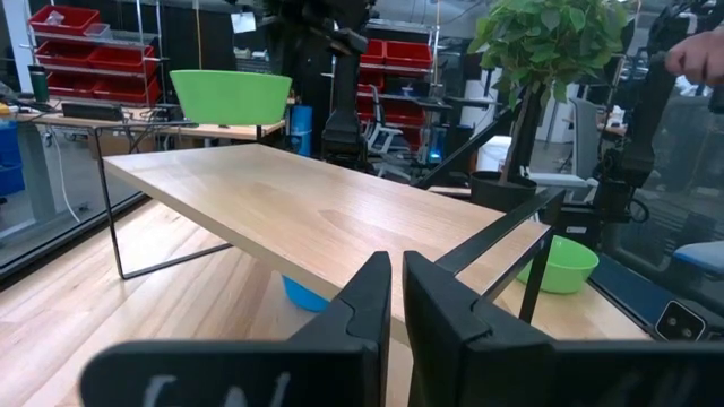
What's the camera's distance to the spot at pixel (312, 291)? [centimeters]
20
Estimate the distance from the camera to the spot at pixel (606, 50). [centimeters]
54
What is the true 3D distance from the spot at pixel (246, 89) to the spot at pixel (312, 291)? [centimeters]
24
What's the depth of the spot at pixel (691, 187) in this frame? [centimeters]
116
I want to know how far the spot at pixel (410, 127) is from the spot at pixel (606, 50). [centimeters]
310
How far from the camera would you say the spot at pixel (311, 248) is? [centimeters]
22
